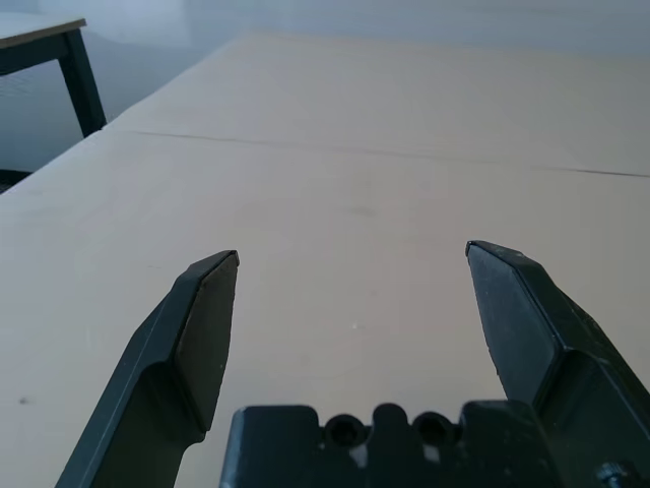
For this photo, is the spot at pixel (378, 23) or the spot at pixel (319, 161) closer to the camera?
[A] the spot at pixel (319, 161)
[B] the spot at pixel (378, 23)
[A] the spot at pixel (319, 161)
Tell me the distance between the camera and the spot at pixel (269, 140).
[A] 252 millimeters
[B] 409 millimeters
[B] 409 millimeters
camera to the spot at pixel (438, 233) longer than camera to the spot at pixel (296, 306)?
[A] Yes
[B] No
[A] Yes
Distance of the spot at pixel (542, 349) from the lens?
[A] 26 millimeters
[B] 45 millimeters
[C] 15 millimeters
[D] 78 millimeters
[D] 78 millimeters
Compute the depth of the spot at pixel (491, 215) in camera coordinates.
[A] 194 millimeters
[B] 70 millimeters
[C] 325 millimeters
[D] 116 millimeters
[C] 325 millimeters
